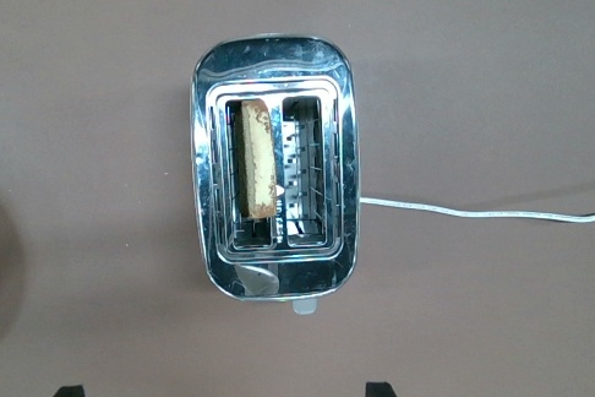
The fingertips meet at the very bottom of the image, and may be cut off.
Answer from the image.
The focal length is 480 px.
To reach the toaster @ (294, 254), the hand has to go right.
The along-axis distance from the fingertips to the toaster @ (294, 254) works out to 28.6 cm.
